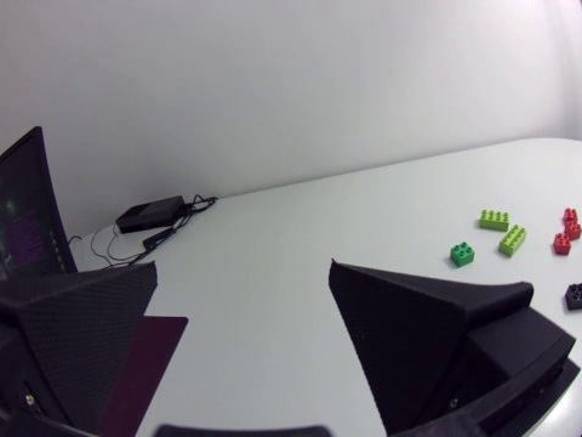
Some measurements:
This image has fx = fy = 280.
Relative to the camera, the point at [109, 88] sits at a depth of 72.3 centimeters.
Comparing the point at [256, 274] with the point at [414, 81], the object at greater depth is the point at [414, 81].
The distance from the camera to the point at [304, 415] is 24.6 centimeters.
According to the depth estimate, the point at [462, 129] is 72.9 centimeters from the camera.
